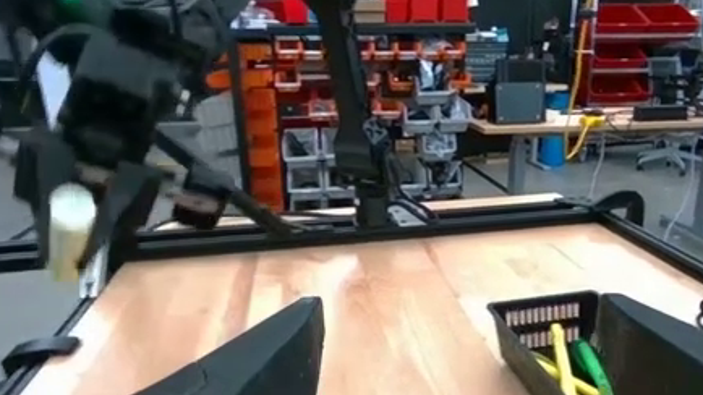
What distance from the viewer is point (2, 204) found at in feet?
12.597

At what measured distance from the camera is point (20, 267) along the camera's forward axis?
754 millimetres

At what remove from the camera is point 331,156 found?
7.824 ft

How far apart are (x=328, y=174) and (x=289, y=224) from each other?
1.642 meters

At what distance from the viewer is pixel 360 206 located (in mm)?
803

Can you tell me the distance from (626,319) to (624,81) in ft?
15.991

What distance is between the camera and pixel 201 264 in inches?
28.96

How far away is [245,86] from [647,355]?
273.5 cm

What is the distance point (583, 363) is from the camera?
1.403 feet

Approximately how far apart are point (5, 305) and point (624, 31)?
4.803 meters

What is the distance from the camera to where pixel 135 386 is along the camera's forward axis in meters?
0.471

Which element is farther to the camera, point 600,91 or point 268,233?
point 600,91

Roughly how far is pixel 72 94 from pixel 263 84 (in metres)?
2.340

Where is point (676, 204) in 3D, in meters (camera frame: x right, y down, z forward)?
(2.210, 0.046, 3.337)

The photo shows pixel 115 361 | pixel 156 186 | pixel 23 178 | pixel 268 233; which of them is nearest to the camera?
pixel 23 178

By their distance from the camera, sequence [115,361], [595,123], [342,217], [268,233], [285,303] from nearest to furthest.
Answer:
[115,361] < [285,303] < [268,233] < [342,217] < [595,123]

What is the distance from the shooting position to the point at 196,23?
460 mm

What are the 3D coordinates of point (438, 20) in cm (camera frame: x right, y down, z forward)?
(38.5, -77.5, 230.6)

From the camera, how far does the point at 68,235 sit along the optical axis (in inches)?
12.84

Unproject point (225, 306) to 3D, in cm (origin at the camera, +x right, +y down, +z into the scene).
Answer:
(-14.2, 12.6, 60.9)

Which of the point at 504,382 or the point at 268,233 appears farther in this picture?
the point at 268,233

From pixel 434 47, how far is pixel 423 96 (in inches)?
8.64

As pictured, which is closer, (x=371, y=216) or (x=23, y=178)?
(x=23, y=178)
